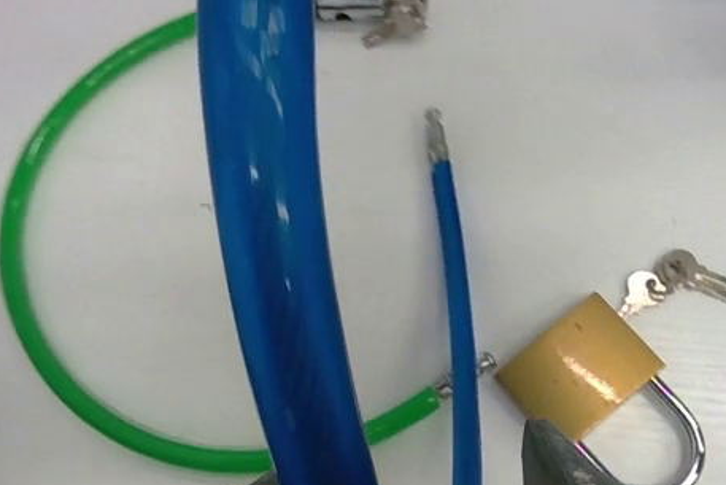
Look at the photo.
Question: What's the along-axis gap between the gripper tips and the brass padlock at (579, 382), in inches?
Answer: 4.4 in

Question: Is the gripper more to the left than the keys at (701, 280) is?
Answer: yep

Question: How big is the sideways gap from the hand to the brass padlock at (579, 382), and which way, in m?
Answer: right by 0.066 m

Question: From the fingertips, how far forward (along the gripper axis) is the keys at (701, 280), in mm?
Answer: 165 mm

